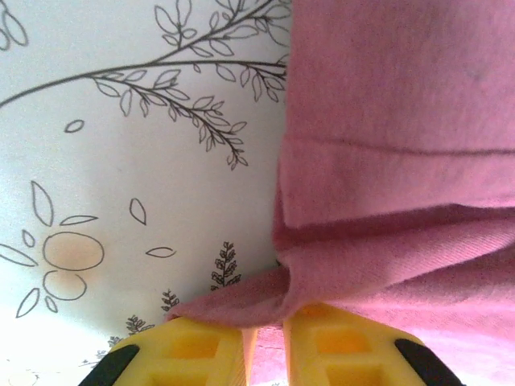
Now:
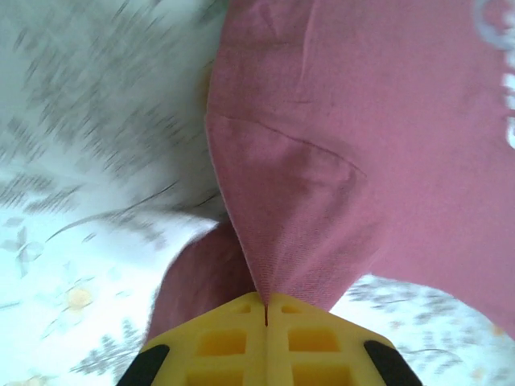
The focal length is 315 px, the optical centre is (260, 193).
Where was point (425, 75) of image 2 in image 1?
out of view
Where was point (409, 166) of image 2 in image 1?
out of view
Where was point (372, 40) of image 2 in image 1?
out of view
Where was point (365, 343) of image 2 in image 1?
on the gripper
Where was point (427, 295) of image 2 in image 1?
out of view
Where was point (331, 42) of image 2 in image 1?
out of view
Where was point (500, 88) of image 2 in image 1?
out of view
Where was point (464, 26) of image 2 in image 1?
out of view
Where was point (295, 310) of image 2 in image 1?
on the gripper
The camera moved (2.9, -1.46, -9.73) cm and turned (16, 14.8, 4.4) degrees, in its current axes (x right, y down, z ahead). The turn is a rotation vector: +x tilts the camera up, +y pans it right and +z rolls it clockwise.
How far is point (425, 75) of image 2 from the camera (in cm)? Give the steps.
Match in image 1: out of view, so can't triangulate
Depth by eye ≈ 22.1 cm
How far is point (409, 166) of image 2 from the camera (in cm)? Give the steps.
Match in image 1: out of view, so can't triangulate
Depth by eye ≈ 24.3 cm
